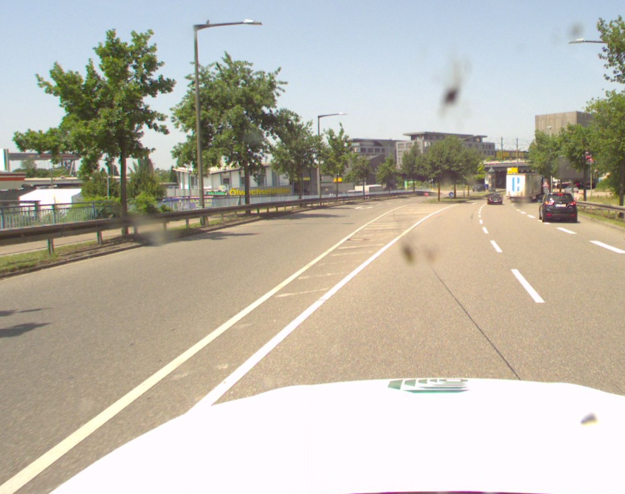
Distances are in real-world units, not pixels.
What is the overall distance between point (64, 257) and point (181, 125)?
2045cm

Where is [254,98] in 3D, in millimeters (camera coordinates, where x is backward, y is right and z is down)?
(-28002, -2985, -8134)

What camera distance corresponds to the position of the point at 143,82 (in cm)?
1696

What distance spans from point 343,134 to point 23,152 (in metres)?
40.8

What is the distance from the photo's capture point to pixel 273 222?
26425mm

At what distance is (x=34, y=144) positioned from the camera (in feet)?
48.1

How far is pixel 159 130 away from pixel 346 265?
35.0 ft

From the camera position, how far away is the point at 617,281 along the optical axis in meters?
7.61

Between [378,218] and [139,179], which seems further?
[139,179]

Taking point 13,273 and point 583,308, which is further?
point 13,273

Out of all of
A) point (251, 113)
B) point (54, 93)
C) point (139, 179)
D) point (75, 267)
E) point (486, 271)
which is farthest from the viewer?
point (139, 179)

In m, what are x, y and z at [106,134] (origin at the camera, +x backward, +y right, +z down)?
(-16.19, -5.91, -3.39)

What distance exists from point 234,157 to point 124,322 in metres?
21.2

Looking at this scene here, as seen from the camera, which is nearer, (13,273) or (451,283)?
(451,283)

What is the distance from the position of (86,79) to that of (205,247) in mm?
6694

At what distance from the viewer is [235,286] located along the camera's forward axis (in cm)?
888

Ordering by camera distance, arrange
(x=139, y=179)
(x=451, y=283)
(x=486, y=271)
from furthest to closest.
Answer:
(x=139, y=179) > (x=486, y=271) > (x=451, y=283)

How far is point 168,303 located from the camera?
776 cm

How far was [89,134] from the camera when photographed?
15.1 meters

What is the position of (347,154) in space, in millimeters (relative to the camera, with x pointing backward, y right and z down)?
(-53609, 3992, -9985)

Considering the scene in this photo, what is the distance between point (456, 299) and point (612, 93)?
2171 cm

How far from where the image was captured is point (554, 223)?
22291mm

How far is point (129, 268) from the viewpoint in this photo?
11.6 meters
